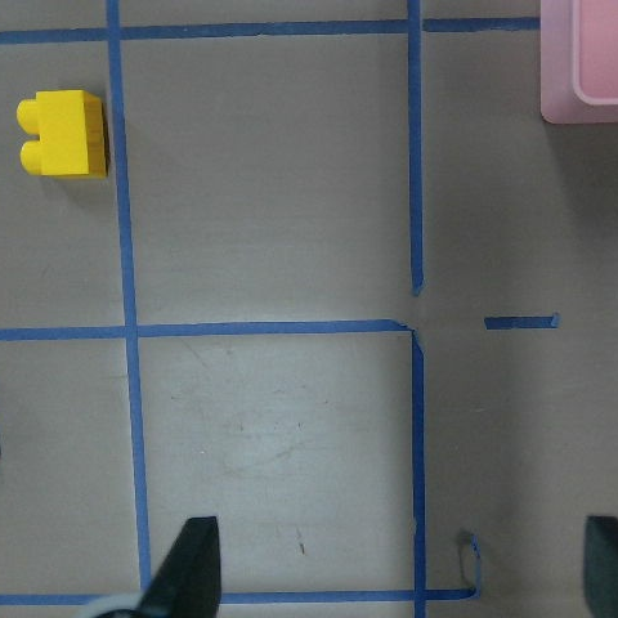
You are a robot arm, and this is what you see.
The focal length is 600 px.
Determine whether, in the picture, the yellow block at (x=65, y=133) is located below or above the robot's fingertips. The yellow block at (x=65, y=133) appears above the robot's fingertips in the picture.
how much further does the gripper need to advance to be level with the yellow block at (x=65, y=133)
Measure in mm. Close to 314 mm.
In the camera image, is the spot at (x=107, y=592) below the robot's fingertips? Yes.
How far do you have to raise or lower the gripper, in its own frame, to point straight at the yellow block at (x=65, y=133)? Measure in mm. It's 159 mm up in the gripper's frame.
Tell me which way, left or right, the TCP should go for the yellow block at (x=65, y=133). Left, no doubt.
